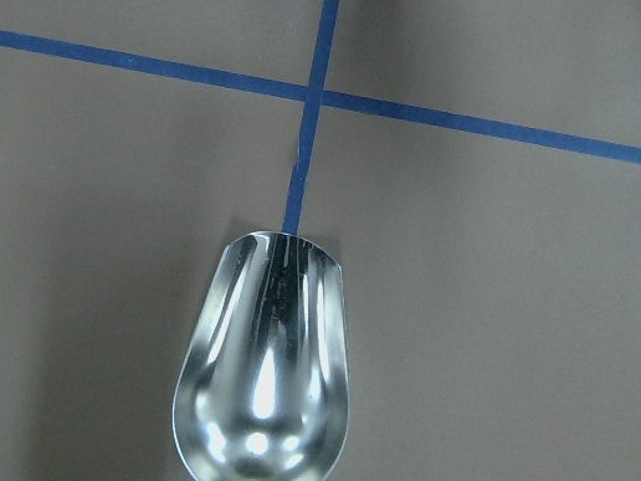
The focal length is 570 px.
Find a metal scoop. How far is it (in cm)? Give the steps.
Location: (260, 400)
Edge pixels: (186, 356), (345, 356)
Size in pixels = 345 - 186 = 159 px
Real size ~ 9.2 cm
Depth = focal length * real size / size in pixels = 570 * 9.2 / 159 = 33.0 cm
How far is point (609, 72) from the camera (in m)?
0.37
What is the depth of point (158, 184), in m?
0.36
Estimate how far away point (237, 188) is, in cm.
35.8
